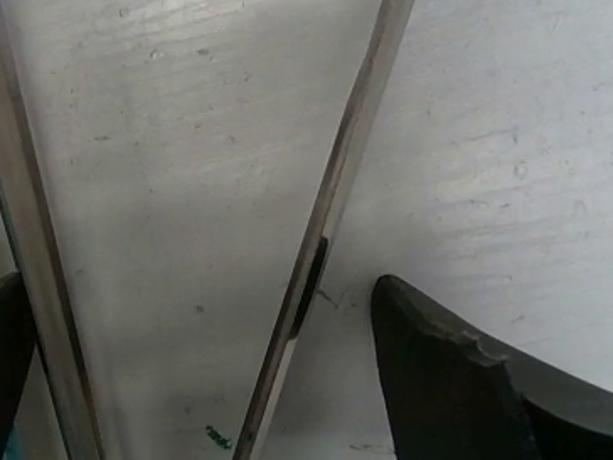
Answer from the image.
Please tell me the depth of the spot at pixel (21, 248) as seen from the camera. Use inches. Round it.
~6 inches
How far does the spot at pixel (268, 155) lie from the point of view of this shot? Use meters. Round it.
~0.14 meters
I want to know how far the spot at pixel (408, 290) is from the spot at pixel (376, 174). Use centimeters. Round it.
~3 centimeters
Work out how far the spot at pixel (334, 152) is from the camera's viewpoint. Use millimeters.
~145 millimeters
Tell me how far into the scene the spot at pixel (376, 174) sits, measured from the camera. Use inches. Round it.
~6 inches
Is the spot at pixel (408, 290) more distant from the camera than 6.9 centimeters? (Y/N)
Y
